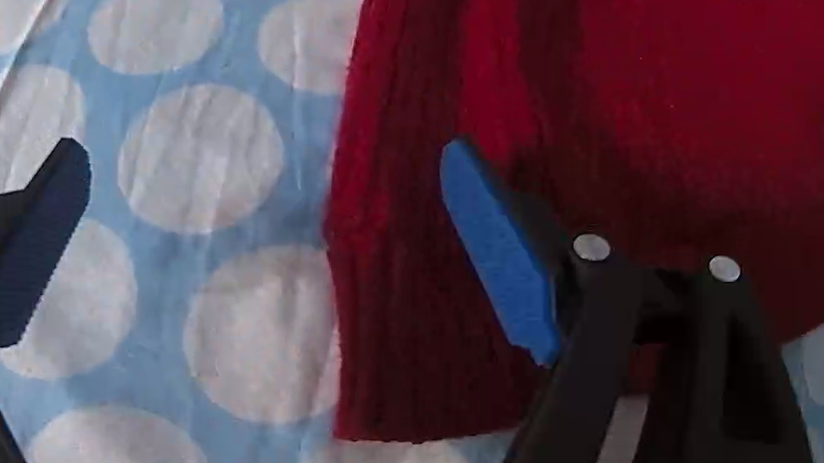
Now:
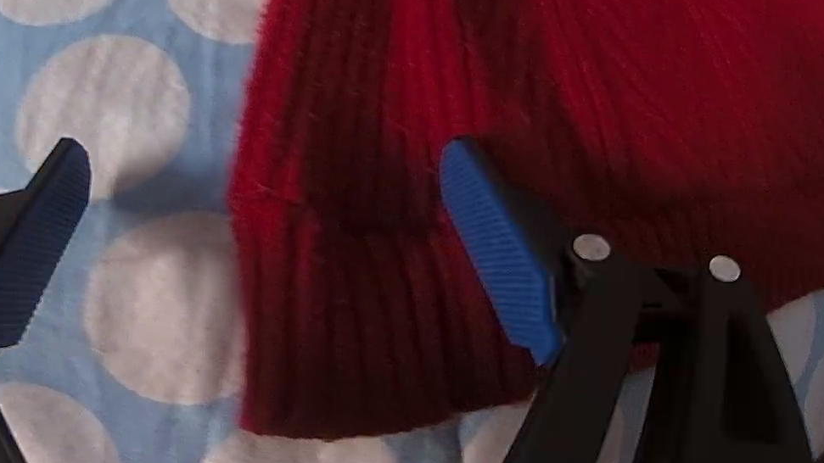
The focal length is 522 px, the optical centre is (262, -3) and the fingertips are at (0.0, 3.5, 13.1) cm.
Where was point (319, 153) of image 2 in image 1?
[404, 190]
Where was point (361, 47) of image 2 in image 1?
[437, 94]
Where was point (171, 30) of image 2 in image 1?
[263, 81]
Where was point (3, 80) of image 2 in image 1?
[103, 125]
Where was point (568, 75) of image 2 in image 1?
[621, 115]
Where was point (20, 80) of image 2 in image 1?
[121, 125]
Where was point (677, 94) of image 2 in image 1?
[718, 130]
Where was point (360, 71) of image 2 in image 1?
[437, 116]
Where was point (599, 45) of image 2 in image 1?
[646, 87]
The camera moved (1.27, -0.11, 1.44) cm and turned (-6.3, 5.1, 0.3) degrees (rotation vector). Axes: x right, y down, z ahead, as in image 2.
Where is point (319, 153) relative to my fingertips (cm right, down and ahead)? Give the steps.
Same point in image 1: (404, 190)
Lens distortion: too large to triangulate
Depth by eye ≈ 12.2 cm
Right of the camera ≈ 1.4 cm
Down from the camera ≈ 3.8 cm
From the fingertips = (right, down, depth) − fingertips = (1.4, 3.8, 12.2) − (0.0, 3.5, 13.1) = (1.4, 0.3, -0.9) cm
Would closing now pinch that exact spot? yes
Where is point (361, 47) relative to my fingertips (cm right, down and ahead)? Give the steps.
Same point in image 1: (437, 94)
Lens distortion: too large to triangulate
Depth by eye ≈ 14.1 cm
Right of the camera = (x − centre x) × depth / focal length = (361 − 262) × 14.1 / 522 = 2.7 cm
Down from the camera = (y − centre y) × depth / focal length = (47 − (-3)) × 14.1 / 522 = 1.4 cm
From the fingertips = (right, down, depth) − fingertips = (2.7, 1.4, 14.1) − (0.0, 3.5, 13.1) = (2.7, -2.1, 1.0) cm
Would closing now pinch that exact spot? no
